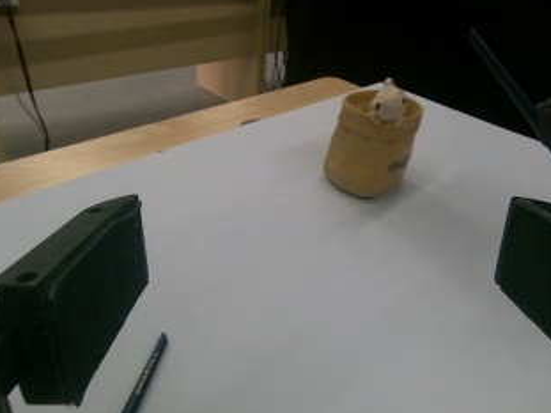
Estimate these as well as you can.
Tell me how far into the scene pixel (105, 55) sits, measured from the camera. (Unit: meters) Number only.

1.443

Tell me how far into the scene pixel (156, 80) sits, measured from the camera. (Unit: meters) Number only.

2.434

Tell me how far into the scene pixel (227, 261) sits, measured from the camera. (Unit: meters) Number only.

0.281

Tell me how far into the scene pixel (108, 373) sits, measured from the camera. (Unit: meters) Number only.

0.207

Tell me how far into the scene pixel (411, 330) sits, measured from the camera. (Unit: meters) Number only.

0.244

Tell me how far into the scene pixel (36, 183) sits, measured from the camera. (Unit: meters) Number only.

0.365

